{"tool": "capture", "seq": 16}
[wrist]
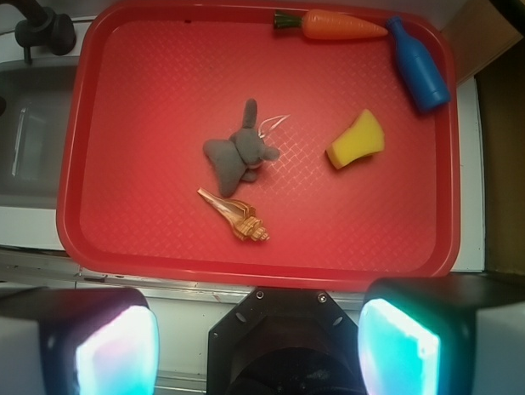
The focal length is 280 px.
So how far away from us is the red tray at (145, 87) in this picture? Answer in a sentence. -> From the lens, the red tray at (145, 87) is about 300 mm away.
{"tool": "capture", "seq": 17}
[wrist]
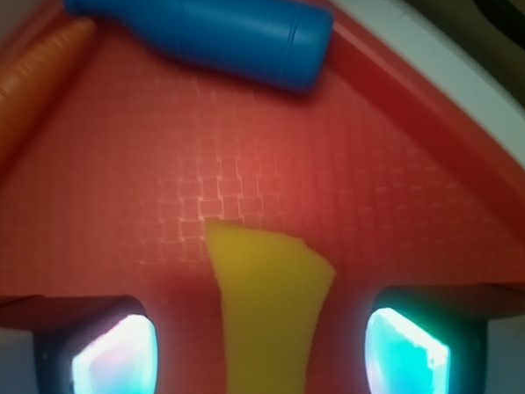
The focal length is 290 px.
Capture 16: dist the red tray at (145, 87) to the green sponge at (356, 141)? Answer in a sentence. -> Measured in 3D, the distance from the red tray at (145, 87) to the green sponge at (356, 141) is 231 mm.
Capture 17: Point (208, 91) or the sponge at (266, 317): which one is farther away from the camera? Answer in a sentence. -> For point (208, 91) versus the sponge at (266, 317), the deeper object is point (208, 91).
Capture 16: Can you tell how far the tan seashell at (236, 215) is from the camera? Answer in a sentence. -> The tan seashell at (236, 215) has a depth from the camera of 267 mm.
